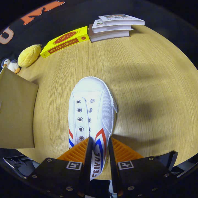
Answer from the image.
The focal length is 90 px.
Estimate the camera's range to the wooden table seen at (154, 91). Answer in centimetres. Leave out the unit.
15.2
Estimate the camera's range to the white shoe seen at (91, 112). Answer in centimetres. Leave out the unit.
15.3
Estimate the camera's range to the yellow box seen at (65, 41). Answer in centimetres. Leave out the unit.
29.1
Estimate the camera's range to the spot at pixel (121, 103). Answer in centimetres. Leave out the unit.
16.8
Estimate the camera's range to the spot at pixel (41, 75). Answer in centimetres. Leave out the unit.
31.1
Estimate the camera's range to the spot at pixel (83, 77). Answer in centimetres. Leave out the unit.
23.1
